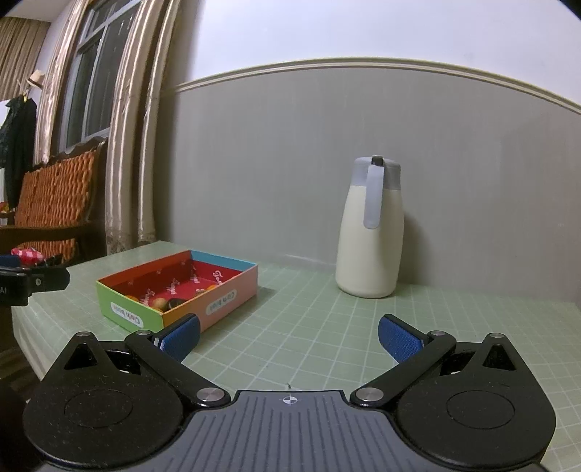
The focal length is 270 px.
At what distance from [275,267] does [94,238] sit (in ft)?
2.30

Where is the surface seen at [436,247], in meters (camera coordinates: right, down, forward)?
(0.352, -0.011, 0.574)

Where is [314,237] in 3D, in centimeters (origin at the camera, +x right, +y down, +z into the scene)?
(6.8, -3.5, 69.1)

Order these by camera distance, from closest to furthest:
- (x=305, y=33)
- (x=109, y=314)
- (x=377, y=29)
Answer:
(x=109, y=314) < (x=377, y=29) < (x=305, y=33)

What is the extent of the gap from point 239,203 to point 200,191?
0.497 ft

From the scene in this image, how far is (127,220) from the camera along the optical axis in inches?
30.80

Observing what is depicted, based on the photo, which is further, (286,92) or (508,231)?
(286,92)

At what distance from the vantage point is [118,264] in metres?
0.58

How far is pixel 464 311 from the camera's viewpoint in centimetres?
44.1

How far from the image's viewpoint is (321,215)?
674mm

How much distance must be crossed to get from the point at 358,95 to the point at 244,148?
13.49 inches

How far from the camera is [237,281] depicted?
0.43 meters

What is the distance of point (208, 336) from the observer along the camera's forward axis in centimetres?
35.5

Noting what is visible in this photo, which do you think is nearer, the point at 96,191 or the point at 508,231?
the point at 508,231

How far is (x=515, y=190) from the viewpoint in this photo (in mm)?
466

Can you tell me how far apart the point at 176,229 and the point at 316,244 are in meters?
0.49

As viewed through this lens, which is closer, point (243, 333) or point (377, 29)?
point (243, 333)

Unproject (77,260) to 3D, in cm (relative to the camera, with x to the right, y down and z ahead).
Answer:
(-78.7, 3.4, 79.1)

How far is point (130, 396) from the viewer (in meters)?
0.05

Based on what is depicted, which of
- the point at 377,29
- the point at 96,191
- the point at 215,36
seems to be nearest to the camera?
the point at 377,29

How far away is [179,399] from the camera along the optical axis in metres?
0.05

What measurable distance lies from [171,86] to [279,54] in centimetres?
44.4

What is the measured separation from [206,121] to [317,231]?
492mm
